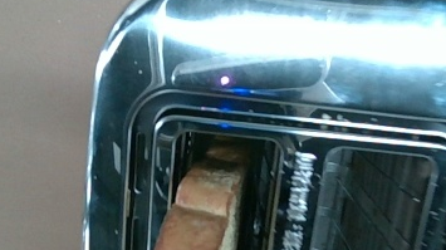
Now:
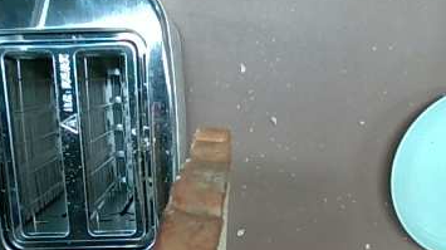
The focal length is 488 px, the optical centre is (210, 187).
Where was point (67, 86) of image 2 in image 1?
[299, 214]
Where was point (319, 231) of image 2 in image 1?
out of view
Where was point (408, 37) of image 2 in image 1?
out of view
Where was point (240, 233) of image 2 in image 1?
out of view
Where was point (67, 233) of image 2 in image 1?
out of view
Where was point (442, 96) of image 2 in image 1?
out of view
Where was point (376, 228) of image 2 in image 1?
out of view
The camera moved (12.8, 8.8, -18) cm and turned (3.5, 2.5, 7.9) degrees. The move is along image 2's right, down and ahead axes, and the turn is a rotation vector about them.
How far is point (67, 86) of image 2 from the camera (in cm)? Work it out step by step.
In image 1: (299, 214)
Lens distortion: small
Corrected for the turn = (299, 214) rotated by (-3.5, -2.5, -7.9) degrees = (282, 233)
Parallax in x = 282 - 67 = 215 px
Pixels from centre = 282 - 210 = 72 px
Depth = (focal length * move right - pixels from centre * move ahead) / parallax = (488 * 12.8 - 72 * (-18)) / 215 = (6246.4 - (-1296)) / 215 = 7542.4 / 215 = 35.1 cm
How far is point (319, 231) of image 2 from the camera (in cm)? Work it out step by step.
In image 1: out of view, so can't triangulate
Estimated depth ≈ 57.0 cm
